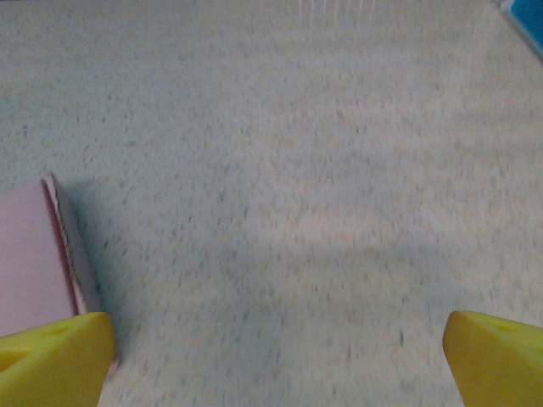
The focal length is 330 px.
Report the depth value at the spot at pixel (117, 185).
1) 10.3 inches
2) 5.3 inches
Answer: 1
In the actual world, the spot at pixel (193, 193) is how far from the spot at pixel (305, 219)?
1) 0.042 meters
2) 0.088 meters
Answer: 2
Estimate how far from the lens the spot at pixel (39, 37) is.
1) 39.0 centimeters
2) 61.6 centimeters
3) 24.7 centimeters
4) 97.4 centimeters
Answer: 1
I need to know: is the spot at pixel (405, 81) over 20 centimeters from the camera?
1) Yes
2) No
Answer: 1
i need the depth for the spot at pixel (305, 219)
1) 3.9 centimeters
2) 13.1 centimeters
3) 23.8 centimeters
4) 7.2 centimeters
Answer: 3
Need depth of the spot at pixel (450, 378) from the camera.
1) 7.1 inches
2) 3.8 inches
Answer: 1
